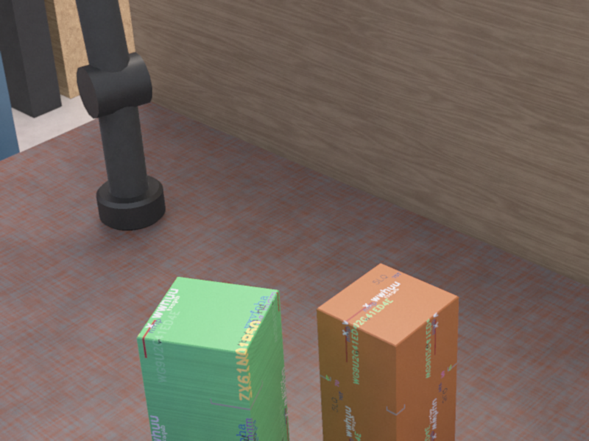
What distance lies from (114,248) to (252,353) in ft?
1.738

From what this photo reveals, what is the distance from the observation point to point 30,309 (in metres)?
1.181

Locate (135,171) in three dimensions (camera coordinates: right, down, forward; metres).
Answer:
(-0.173, -0.053, 1.278)

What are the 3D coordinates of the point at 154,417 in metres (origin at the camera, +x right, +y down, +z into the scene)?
(-0.096, 0.136, 0.810)

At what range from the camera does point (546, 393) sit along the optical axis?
3.384ft

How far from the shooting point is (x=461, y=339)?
110.3 cm

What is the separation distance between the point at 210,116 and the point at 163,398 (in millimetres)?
757

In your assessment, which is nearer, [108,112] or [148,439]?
[148,439]

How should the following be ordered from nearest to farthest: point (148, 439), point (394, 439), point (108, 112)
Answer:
point (394, 439) < point (148, 439) < point (108, 112)

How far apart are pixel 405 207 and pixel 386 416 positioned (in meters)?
0.528

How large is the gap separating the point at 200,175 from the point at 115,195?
0.138 meters

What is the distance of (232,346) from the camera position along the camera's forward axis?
762 mm

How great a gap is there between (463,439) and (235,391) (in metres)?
0.288

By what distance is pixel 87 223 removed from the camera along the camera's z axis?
131.8 centimetres

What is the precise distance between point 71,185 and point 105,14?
0.270m

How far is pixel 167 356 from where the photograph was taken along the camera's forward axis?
77.6 centimetres

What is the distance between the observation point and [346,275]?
1204mm

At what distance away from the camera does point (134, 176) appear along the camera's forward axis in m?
1.280

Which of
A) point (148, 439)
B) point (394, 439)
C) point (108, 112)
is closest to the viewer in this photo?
point (394, 439)

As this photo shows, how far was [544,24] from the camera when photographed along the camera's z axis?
3.547 ft

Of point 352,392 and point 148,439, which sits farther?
point 148,439

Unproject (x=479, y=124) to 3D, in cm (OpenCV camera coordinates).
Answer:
(18.7, -9.7, 118.8)

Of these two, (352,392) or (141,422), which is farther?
(141,422)
